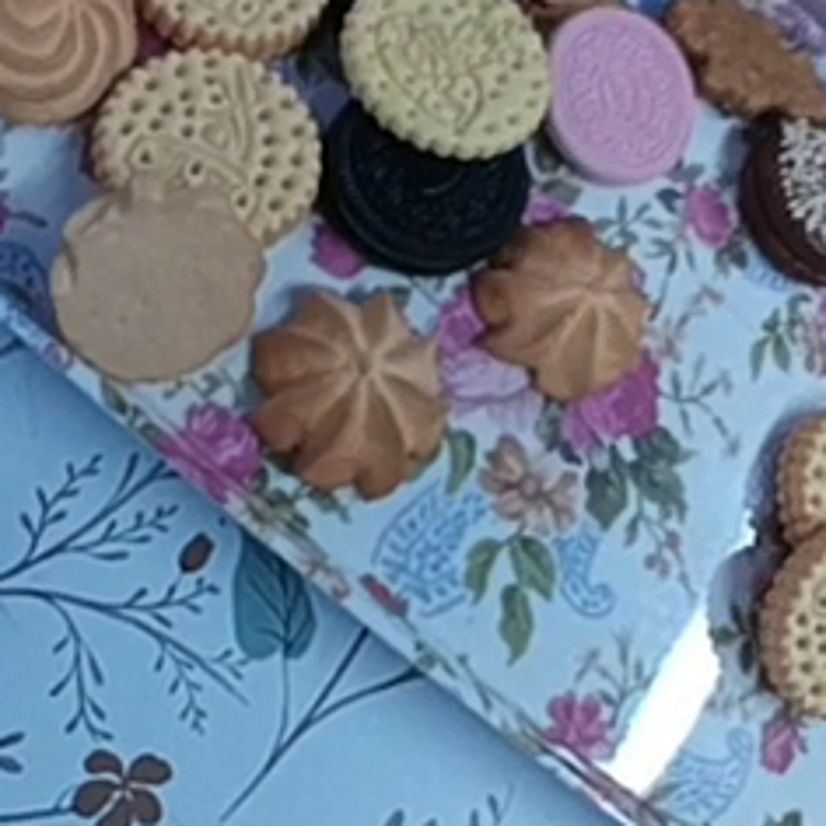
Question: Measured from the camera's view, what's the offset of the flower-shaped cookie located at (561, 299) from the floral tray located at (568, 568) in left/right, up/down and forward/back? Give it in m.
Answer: 0.002 m to the left / 0.059 m up / 0.001 m back

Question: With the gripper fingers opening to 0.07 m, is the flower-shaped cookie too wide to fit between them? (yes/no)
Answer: No

